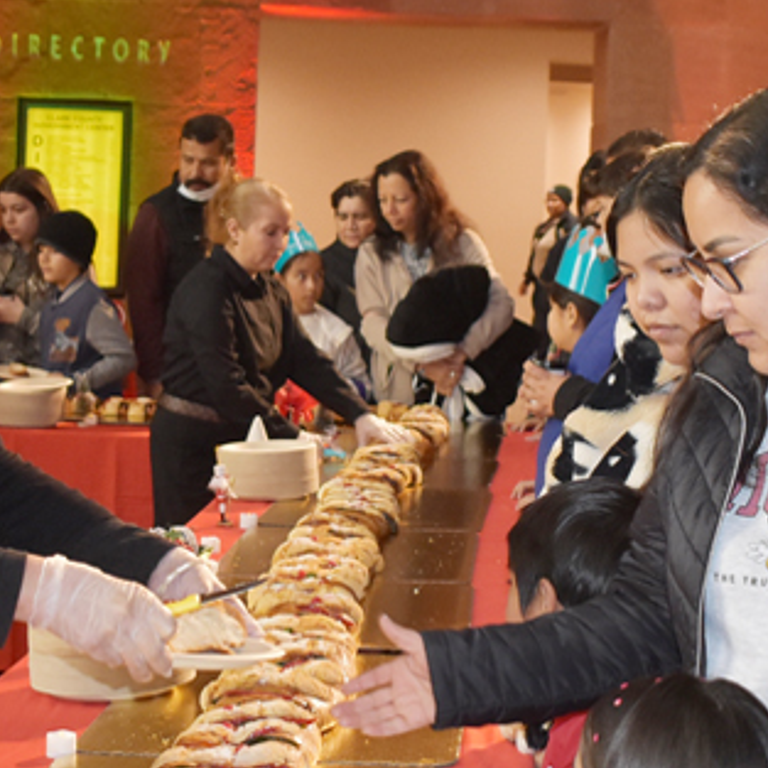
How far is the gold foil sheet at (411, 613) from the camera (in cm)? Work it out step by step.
Edges: (365, 610), (471, 616)
Actual size ≈ 20.8 cm
Size in pixels = √((471 − 365)² + (616 − 610)²) = 106 px
Focal length ≈ 1640 px
Depth = focal length × actual size ÷ size in pixels = 1640 × 20.8 ÷ 106 = 321.8 cm
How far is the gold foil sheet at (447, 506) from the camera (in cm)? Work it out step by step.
Edges: (409, 510), (486, 515)
Actual size ≈ 20.3 cm
Size in pixels = √((486 − 409)² + (515 − 510)²) = 77 px
Depth = focal length × actual size ÷ size in pixels = 1640 × 20.3 ÷ 77 = 432.4 cm
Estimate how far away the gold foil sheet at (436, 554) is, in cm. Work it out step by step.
Edges: (384, 553), (476, 556)
Actual size ≈ 20.6 cm
Size in pixels = √((476 − 384)² + (556 − 553)²) = 92 px
Depth = focal length × actual size ÷ size in pixels = 1640 × 20.6 ÷ 92 = 367.2 cm
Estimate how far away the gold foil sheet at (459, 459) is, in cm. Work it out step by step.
Edges: (429, 460), (497, 460)
Actual size ≈ 21.8 cm
Size in pixels = 497 − 429 = 68 px
Depth = focal length × actual size ÷ size in pixels = 1640 × 21.8 ÷ 68 = 525.8 cm
